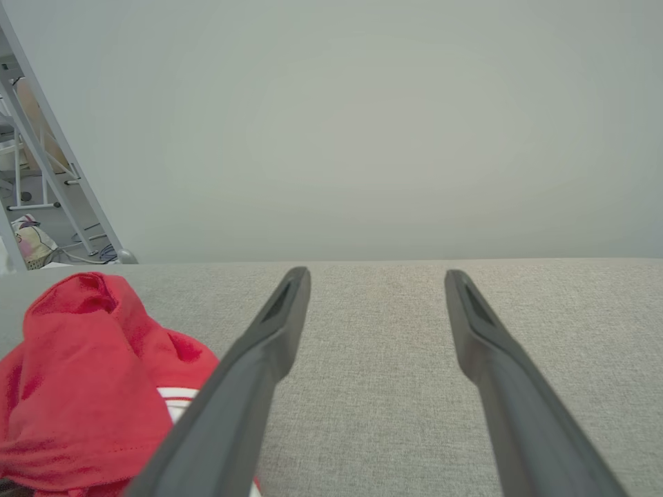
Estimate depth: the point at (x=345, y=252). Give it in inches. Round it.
27 in
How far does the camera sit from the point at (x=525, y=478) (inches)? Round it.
2 in
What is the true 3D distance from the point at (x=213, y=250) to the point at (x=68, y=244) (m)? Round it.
1.24 m
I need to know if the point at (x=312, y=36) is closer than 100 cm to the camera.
Yes
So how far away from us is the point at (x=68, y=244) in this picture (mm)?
1602 mm
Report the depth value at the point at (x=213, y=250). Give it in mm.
770 mm
